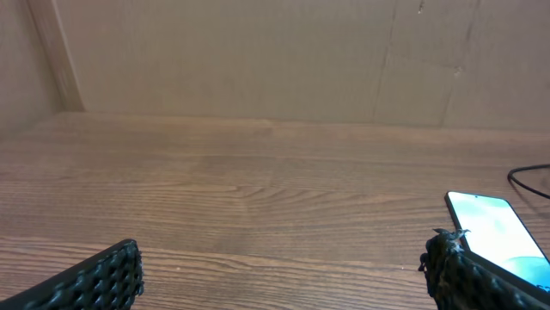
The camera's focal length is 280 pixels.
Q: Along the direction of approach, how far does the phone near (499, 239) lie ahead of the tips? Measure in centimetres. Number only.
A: 16.9
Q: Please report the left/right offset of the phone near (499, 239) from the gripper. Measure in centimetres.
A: right by 25.4
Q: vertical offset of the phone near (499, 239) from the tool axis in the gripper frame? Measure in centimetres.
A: down by 15.1
